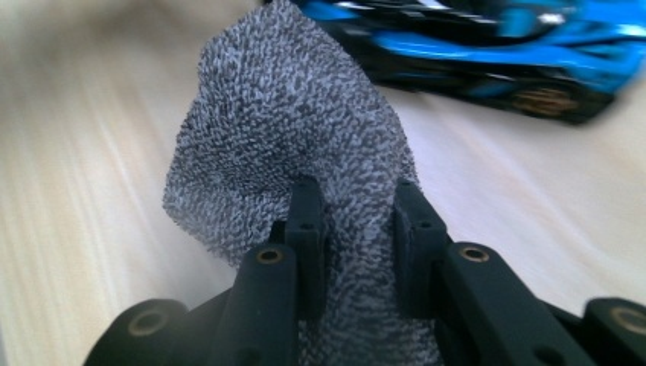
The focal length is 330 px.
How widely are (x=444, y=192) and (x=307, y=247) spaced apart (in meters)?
0.082

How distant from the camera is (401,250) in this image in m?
0.073

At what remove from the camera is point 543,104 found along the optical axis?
0.124 m

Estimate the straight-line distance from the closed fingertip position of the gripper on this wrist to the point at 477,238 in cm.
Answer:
5.3

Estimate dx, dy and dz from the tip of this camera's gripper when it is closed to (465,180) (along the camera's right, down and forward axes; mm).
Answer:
(48, -9, 19)

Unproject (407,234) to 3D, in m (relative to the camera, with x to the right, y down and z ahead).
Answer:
(0.018, 0.011, 0.071)

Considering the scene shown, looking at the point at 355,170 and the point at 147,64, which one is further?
the point at 147,64

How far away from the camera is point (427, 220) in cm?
7.1

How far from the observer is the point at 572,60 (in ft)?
0.368

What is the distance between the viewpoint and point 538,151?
0.422ft

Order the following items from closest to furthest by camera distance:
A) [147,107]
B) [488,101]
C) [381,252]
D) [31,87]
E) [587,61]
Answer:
[381,252] < [587,61] < [488,101] < [147,107] < [31,87]

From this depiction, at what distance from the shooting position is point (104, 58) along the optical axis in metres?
0.191

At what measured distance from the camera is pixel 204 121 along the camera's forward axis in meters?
0.087

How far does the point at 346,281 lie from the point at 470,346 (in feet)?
0.095

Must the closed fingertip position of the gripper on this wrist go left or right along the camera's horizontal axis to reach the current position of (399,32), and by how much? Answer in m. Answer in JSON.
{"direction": "right", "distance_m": 0.021}

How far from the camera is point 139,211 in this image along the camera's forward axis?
0.519 ft

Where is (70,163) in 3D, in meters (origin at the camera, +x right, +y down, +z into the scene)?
(-0.134, -0.011, 0.175)

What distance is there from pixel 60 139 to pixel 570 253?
0.247m

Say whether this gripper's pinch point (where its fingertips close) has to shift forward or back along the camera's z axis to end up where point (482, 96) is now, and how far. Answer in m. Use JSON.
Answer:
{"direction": "forward", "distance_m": 0.020}

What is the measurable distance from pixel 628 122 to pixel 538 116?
0.031 m

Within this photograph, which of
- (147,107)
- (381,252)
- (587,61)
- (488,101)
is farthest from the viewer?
(147,107)

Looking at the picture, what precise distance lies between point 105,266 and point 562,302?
0.621 feet

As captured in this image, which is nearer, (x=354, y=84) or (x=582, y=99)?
(x=354, y=84)

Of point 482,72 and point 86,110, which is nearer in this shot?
point 482,72

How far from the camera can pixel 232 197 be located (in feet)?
0.309

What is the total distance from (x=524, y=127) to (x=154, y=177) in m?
0.167

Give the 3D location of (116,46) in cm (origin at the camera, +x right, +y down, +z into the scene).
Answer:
(-12.0, -8.0, 19.2)
